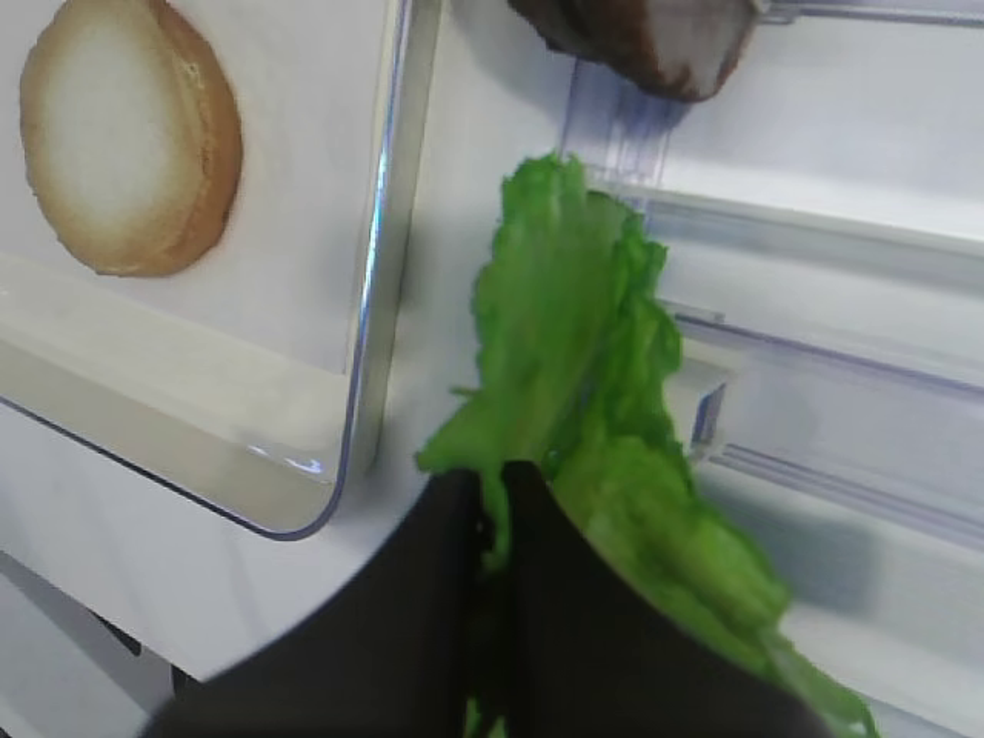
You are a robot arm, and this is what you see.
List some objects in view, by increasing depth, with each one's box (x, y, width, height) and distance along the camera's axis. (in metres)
- brown food piece: [509, 0, 251, 101], 0.122 m
- clear plastic container: [676, 311, 308, 239], 0.167 m
- bread bun: [20, 0, 223, 277], 0.246 m
- white tray: [0, 0, 437, 537], 0.262 m

